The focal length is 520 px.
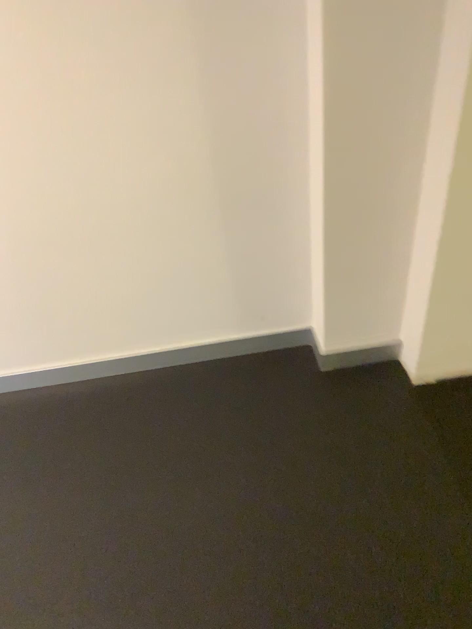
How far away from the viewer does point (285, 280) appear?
1.62 m

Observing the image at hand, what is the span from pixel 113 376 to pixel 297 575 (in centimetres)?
89

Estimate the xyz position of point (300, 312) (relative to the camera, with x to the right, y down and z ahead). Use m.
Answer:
(0.21, 0.00, 1.72)

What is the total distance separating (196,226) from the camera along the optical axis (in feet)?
4.80

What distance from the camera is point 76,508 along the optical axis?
1.46 metres

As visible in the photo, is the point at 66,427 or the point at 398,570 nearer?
the point at 398,570

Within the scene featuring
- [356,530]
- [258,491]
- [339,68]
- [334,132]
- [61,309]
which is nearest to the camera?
[339,68]

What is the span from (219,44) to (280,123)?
23 cm

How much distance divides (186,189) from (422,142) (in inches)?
23.4

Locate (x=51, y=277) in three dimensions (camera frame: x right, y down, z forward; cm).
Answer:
(-54, -10, 153)

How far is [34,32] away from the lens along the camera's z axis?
110cm

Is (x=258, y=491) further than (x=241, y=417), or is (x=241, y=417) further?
(x=241, y=417)

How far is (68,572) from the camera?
1.33 meters

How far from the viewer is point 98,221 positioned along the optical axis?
1419 millimetres

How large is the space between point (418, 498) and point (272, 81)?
3.65 feet

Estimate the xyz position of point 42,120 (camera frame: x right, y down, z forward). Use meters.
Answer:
(-0.46, -0.45, 1.23)

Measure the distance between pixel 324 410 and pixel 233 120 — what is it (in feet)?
2.91

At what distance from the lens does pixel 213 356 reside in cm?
180

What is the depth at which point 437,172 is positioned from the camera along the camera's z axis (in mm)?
1201

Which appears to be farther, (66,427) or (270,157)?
(66,427)

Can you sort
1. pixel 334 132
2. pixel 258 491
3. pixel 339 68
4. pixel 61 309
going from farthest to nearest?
pixel 61 309 → pixel 258 491 → pixel 334 132 → pixel 339 68

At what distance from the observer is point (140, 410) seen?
170cm

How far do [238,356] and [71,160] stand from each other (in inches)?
33.2
